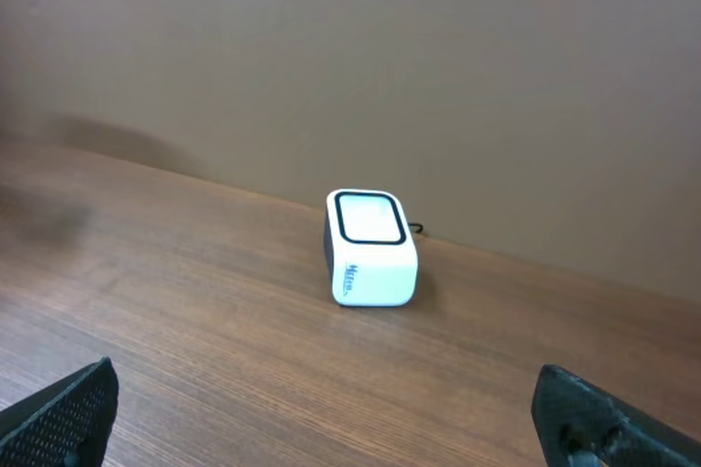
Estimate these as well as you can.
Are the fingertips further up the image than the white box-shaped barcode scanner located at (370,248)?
No.
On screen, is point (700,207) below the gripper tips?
No.
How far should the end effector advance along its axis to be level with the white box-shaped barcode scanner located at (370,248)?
32.6 cm.
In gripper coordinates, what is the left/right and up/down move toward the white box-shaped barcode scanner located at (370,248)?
4.4 cm right, 13.4 cm down.
